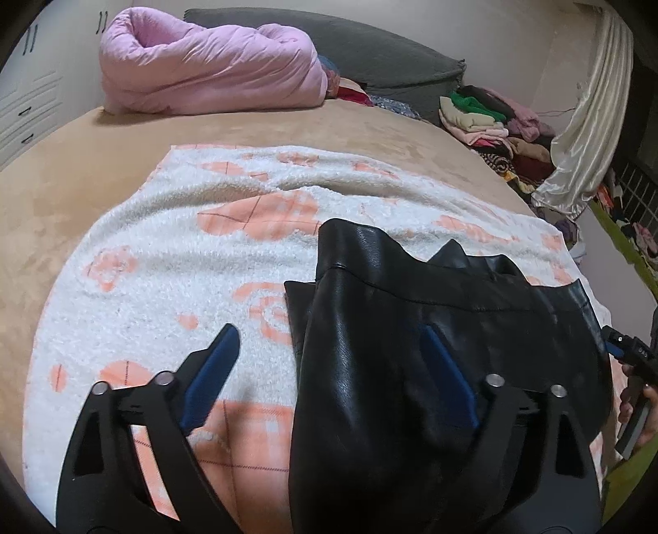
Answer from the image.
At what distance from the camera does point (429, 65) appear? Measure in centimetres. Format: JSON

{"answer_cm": 132.7}

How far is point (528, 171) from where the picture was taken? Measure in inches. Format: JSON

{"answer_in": 50.2}

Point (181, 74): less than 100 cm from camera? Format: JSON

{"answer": true}

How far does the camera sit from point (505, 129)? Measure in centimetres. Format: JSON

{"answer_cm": 116.6}

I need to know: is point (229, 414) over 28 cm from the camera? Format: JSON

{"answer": false}

